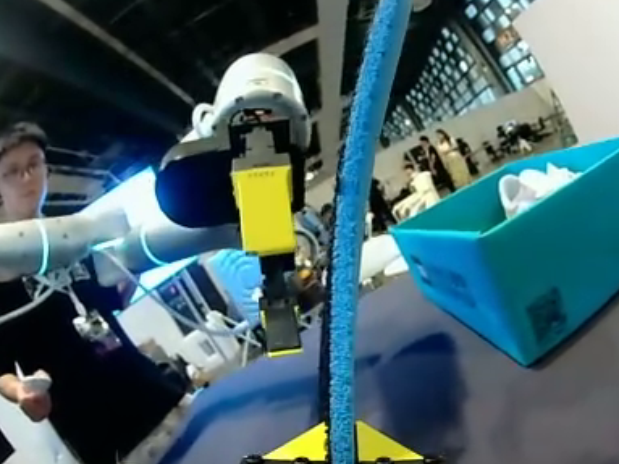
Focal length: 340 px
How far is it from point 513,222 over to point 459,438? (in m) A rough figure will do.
0.2 m
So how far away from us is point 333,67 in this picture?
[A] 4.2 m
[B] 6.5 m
B
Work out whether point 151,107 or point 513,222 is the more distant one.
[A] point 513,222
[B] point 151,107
B
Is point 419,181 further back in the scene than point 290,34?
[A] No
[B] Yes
A
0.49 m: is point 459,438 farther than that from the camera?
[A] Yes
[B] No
B
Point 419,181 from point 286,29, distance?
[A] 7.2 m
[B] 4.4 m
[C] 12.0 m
B
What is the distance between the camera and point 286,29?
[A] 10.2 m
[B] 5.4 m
B
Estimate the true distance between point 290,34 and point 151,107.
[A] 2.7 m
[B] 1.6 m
A
